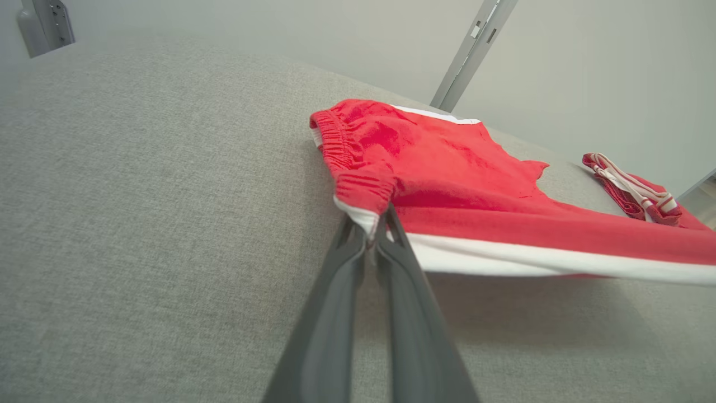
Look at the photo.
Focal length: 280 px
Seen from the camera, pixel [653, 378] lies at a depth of 0.215 m.
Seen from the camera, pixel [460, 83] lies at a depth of 0.755 m.
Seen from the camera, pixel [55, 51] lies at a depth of 0.274 m.
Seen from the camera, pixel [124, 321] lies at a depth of 0.134 m.
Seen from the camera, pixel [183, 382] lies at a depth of 0.129 m.
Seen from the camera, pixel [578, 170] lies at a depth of 0.479 m.
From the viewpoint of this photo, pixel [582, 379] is 0.194 m away.
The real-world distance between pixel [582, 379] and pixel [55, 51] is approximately 0.579 m.
